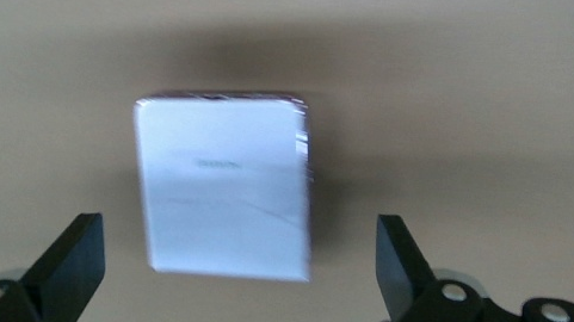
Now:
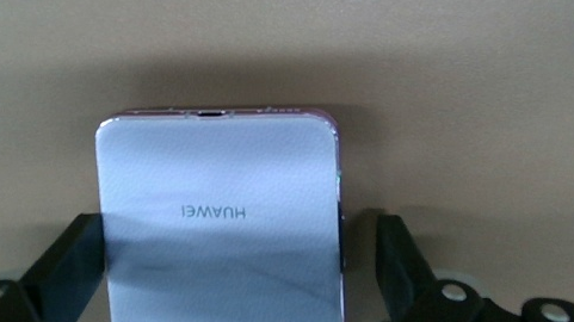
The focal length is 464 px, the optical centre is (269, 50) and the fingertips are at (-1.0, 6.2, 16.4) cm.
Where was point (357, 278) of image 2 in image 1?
[326, 196]
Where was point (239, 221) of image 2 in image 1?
[235, 171]
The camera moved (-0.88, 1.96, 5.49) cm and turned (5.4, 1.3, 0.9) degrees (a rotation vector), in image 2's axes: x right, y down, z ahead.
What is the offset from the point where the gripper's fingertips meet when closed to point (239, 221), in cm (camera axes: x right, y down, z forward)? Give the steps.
In image 1: (235, 171)
Lens distortion: small, but the parallax is too slight for a reliable depth
Estimated depth ≈ 13.2 cm
Right of the camera = (x - centre x) * depth / focal length = (239 - 269) * 13.2 / 464 = -0.9 cm
Down from the camera = (y - centre y) * depth / focal length = (221 - 50) * 13.2 / 464 = 4.9 cm
From the fingertips = (right, down, depth) - fingertips = (-0.9, 4.9, 13.2) - (-1.0, 6.2, 16.4) = (0.1, -1.3, -3.2) cm
Between the fingers? maybe
